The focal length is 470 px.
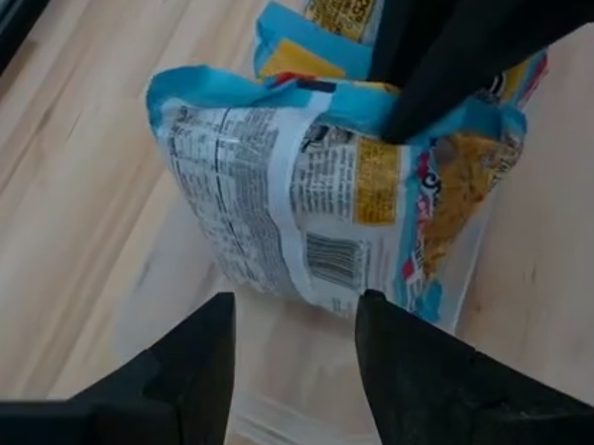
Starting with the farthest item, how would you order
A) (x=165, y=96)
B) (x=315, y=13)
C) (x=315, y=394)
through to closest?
(x=315, y=394) → (x=315, y=13) → (x=165, y=96)

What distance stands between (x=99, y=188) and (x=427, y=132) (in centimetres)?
23.8

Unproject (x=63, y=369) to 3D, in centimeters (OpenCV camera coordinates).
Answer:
(-14.4, 9.1, 27.1)

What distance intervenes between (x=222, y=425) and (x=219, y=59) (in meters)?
0.32

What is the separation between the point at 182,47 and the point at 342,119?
240 millimetres

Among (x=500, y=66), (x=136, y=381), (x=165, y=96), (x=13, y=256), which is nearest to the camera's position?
(x=136, y=381)

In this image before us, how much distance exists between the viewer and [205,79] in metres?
0.18

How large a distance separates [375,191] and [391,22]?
0.06 m

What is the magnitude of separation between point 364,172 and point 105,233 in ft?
0.68

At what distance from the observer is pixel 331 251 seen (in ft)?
0.62

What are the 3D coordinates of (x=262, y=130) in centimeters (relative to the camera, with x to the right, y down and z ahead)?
(-1.3, -3.4, 17.1)

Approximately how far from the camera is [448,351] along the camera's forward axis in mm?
76

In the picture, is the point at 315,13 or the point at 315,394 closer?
the point at 315,13

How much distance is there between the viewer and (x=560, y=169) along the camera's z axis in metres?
0.29

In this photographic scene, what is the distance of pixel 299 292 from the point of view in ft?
0.73

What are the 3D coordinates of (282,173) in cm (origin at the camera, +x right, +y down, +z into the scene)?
(-0.6, -1.8, 16.9)

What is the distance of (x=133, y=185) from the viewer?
316 millimetres

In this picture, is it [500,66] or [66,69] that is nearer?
[500,66]

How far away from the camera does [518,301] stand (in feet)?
0.88

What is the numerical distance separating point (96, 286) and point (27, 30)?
247mm

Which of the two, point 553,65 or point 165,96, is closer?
point 165,96

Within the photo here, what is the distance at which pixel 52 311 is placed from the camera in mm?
286

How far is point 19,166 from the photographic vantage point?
1.086ft
